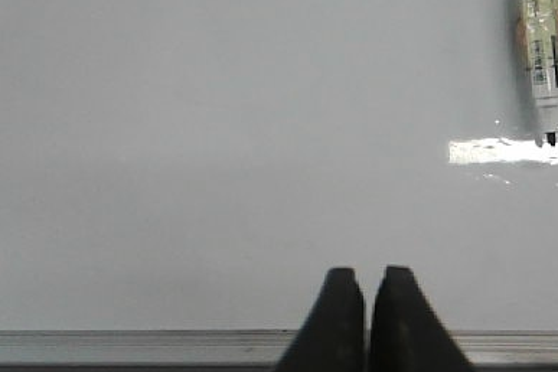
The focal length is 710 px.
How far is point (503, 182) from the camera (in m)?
0.392
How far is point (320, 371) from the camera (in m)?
0.081
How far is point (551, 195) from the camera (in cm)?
39.0
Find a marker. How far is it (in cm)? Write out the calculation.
Pixel: (538, 38)
Endpoints: (520, 20), (557, 14)
Size in pixels = √((557 − 520)² + (20 − 14)²) = 37 px
True size ≈ 1.9 cm
Depth = focal length × true size ÷ size in pixels = 710 × 1.9 ÷ 37 = 36.5 cm
